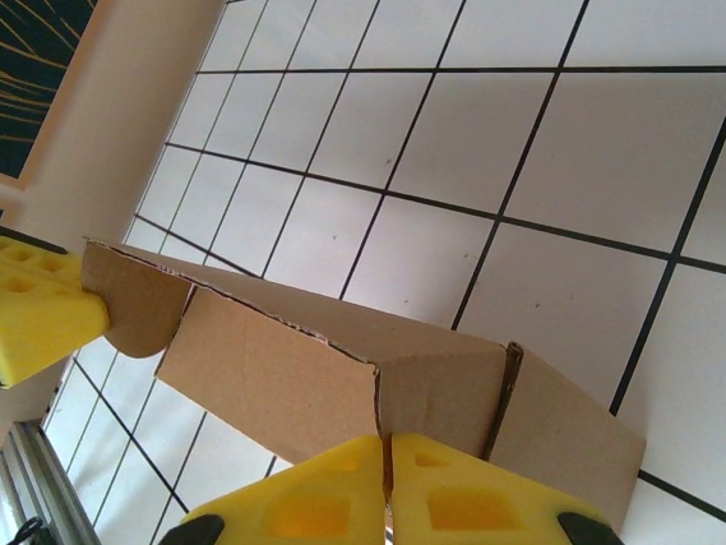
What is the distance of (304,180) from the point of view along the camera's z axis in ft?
1.458

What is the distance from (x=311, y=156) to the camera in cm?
44.8

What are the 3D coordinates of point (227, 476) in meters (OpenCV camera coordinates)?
(-0.107, 0.162, 0.399)

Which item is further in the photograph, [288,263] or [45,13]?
[45,13]

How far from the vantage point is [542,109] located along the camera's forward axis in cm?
30.9

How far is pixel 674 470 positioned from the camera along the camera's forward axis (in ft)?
0.701

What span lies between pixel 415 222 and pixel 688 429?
200 millimetres

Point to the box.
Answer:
[300,374]

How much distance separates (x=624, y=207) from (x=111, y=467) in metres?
0.527

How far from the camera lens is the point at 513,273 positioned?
0.290m

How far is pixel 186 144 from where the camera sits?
61.5 centimetres

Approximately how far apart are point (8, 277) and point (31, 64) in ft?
1.911

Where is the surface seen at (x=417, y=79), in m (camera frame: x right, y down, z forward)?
(0.042, -0.148, 0.388)

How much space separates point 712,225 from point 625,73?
104 millimetres

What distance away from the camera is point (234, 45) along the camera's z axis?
0.610m

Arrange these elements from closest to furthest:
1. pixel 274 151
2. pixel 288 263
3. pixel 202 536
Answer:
pixel 202 536 → pixel 288 263 → pixel 274 151

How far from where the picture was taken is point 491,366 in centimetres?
11.4

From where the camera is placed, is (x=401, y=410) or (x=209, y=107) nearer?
(x=401, y=410)
